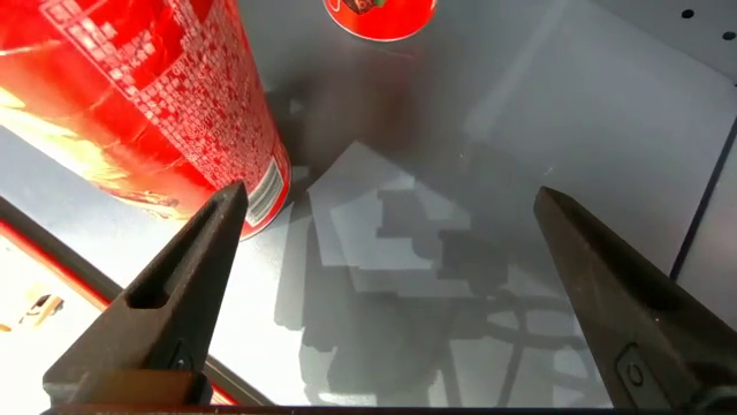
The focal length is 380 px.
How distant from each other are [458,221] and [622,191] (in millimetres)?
99

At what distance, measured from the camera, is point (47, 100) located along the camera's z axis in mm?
71

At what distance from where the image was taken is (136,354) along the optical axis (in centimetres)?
6.6

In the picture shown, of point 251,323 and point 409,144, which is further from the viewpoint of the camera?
point 409,144

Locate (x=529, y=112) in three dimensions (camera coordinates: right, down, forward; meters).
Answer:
(0.096, -0.057, 0.226)

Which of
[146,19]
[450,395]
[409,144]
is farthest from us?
[409,144]

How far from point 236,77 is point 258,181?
0.172 ft

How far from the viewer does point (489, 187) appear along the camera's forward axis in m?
0.208

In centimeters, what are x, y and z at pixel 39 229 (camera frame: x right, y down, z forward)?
(-15.5, 1.1, 18.0)

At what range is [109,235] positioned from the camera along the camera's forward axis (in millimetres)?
181

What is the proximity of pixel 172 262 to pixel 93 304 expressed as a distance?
0.119m

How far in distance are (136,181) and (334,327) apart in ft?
0.349

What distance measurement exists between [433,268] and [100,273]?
0.518 feet

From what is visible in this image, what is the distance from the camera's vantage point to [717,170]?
22.4cm

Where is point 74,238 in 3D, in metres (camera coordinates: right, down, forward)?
(-0.138, 0.014, 0.179)

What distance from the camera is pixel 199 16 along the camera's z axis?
0.082 meters

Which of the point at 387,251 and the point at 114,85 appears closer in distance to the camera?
the point at 114,85

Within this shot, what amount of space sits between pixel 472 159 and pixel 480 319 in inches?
3.39

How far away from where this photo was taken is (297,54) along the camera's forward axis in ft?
0.725

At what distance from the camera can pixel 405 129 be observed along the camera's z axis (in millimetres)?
215

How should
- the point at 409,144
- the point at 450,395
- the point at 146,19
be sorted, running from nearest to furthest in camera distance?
the point at 146,19
the point at 450,395
the point at 409,144

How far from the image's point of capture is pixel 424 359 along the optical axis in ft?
0.580
